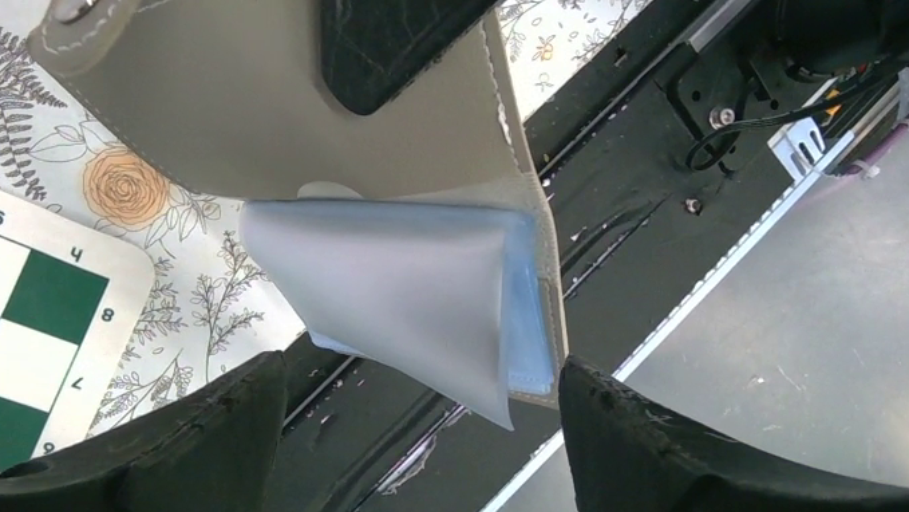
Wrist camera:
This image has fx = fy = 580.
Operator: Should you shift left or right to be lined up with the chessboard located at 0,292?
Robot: left
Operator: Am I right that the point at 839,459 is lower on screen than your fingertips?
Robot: yes
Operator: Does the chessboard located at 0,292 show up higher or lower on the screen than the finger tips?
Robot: higher
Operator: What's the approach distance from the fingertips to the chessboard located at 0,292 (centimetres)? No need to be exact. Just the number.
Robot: 9
